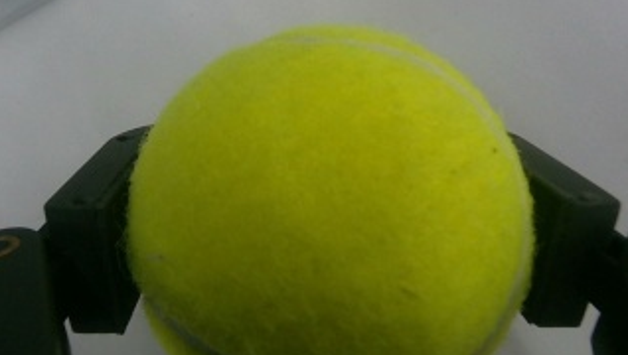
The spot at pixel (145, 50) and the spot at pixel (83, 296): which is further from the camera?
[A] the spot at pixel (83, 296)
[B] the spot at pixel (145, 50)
B
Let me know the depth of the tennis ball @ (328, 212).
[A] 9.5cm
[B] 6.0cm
B
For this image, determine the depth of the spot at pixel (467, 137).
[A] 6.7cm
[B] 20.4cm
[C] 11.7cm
A
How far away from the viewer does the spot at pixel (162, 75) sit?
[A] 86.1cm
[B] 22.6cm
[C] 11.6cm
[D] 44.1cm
C
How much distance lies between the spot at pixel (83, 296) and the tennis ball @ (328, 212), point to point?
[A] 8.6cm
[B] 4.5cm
B
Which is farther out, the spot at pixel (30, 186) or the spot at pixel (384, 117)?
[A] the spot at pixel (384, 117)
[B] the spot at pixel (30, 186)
B
